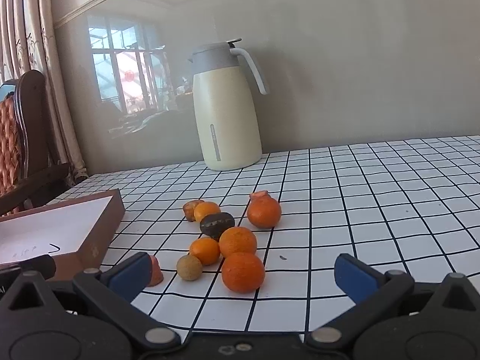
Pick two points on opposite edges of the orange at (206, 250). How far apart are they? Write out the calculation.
Physical size: about 3.2 cm
Edge pixels: (194, 240), (217, 259)
Apparent size = sqrt((217 - 194)^2 + (259 - 240)^2) = 30 px
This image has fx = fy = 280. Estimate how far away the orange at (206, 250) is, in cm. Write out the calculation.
Distance from the camera = focal length * physical size / apparent size = 280 * 3.2 / 30 = 29.9 cm
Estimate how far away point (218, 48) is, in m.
0.522
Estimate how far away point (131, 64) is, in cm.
69.4
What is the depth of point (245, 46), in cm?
61.9
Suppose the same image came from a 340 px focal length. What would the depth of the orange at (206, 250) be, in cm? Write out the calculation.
Distance from the camera = focal length * physical size / apparent size = 340 * 3.2 / 30 = 36.3 cm
